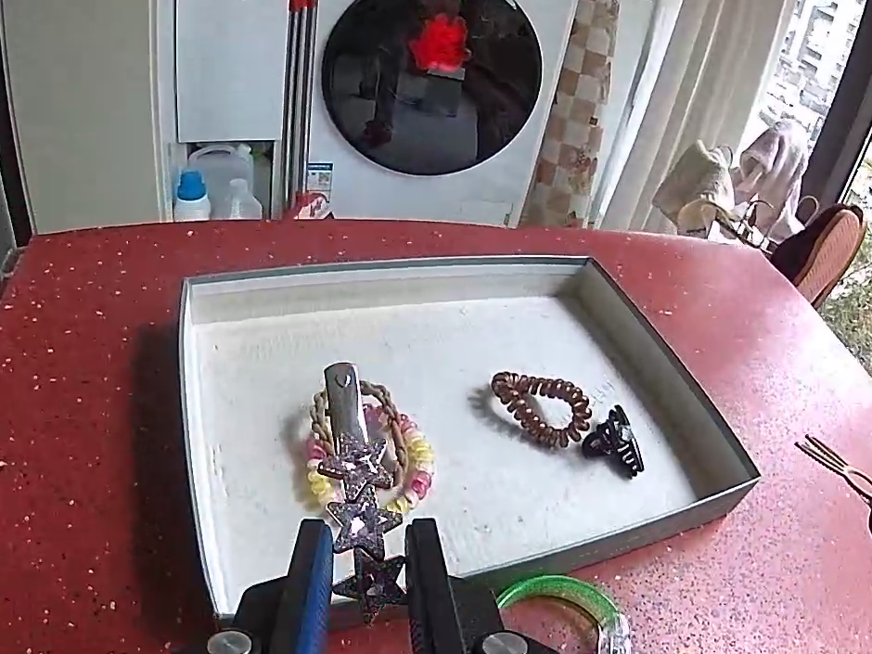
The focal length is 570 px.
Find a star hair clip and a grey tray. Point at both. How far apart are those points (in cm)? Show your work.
Star hair clip: pixel (355, 475), depth ≈ 13.9 cm
Grey tray: pixel (662, 358), depth ≈ 34.2 cm
Offset in the image plane ≈ 20.0 cm
Depth offset = 34.2 − 13.9 = 20.3 cm
Distance = √(offset in the image plane² + depth offset²) = √(20.0² + 20.3²) = 28.5 cm
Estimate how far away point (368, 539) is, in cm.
12.8
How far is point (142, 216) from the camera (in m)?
0.96
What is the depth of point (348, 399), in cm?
14.6
